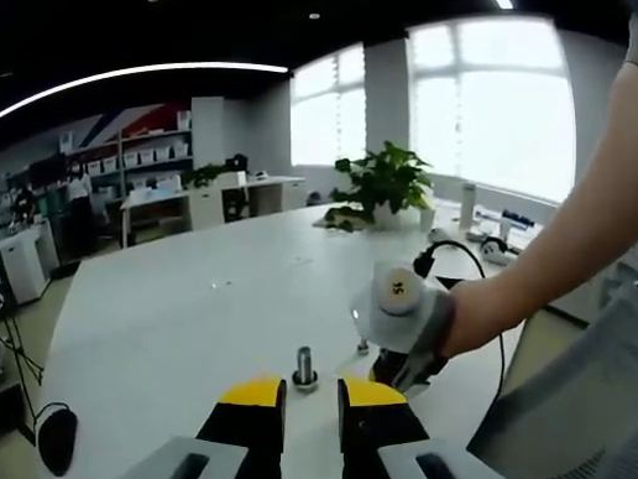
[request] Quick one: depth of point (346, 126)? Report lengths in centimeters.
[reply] 342.2 cm
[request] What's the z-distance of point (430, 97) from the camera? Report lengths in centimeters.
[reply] 234.6 cm
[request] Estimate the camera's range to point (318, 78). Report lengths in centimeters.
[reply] 361.0 cm
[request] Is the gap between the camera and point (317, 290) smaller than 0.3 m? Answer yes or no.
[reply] No
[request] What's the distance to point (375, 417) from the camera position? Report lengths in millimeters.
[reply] 70 mm
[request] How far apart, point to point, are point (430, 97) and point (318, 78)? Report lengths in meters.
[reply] 2.013 m
